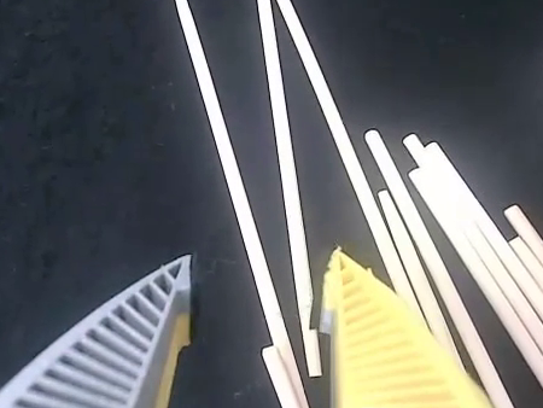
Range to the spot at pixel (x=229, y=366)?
20.1 cm
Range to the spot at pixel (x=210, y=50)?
24.7 cm
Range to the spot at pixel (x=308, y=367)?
20.0 cm
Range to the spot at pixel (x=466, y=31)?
24.1 cm
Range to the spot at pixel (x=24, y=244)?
22.1 cm
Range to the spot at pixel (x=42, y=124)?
23.9 cm
